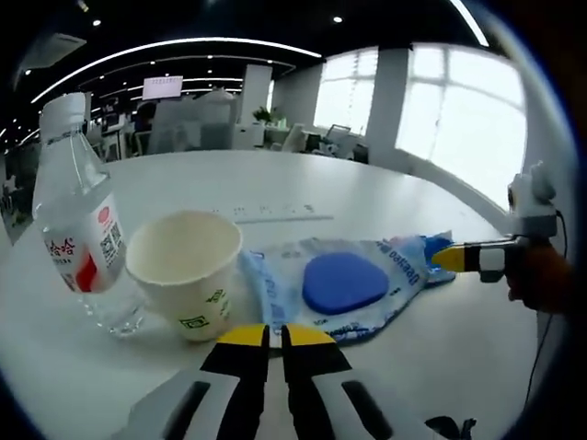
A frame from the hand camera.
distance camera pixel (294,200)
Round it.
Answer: 34 cm
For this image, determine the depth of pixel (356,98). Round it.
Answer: 267 cm
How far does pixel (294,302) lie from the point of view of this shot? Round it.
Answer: 16 cm
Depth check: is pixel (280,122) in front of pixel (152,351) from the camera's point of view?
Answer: No
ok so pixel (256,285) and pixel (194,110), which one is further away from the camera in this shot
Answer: Pixel (194,110)
